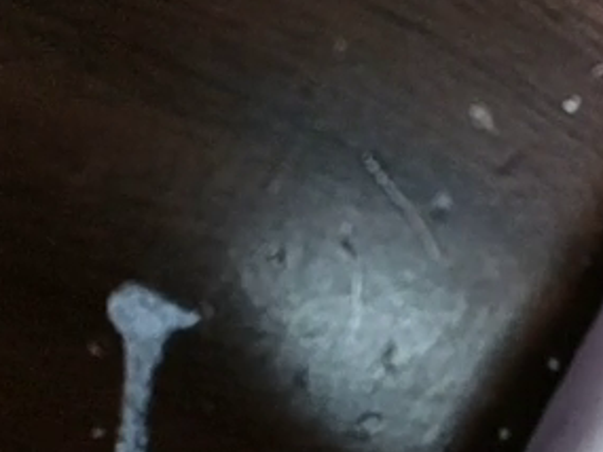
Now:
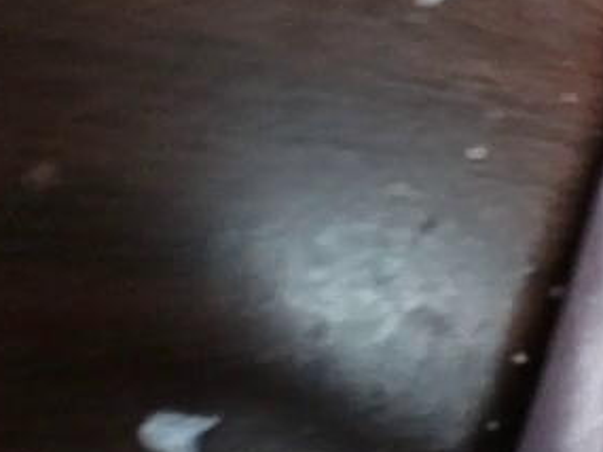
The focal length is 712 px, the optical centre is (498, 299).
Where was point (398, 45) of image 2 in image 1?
out of view
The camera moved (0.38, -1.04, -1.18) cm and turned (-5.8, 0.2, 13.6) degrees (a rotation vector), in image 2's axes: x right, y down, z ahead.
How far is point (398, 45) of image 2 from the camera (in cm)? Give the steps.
In image 1: out of view, so can't triangulate
Depth ≈ 6.5 cm
